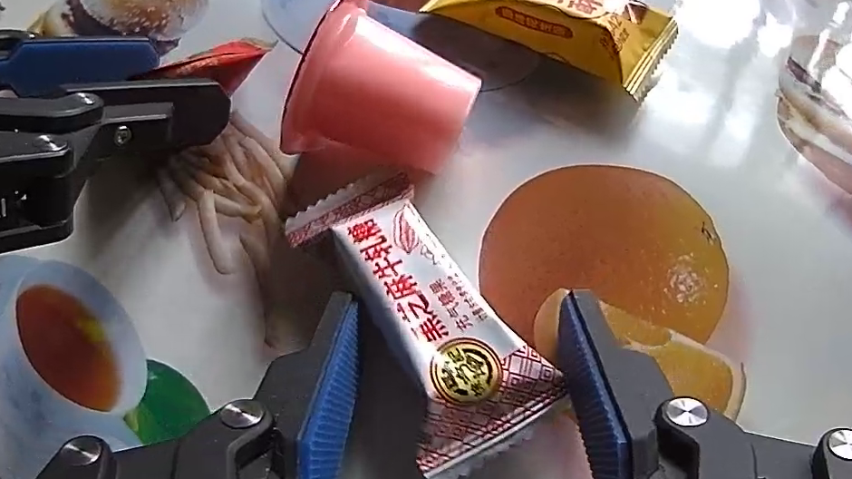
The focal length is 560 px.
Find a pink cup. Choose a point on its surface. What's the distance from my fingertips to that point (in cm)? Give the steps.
Where the fingertips would meet: pixel (462, 315), depth ≈ 12.9 cm
Pink cup: pixel (366, 90), depth ≈ 13.0 cm
Ahead = object depth − fingertip depth = 13.0 − 12.9 = 0.1 cm
Right of the fingertips ≈ -2.3 cm
Down from the fingertips ≈ -5.3 cm
Distance = √(ahead² + right² + down²) = √(0.1² + (-2.3)² + (-5.3)²) = 5.8 cm
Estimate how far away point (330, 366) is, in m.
0.091
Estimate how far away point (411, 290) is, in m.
0.116
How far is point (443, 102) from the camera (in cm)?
13.5
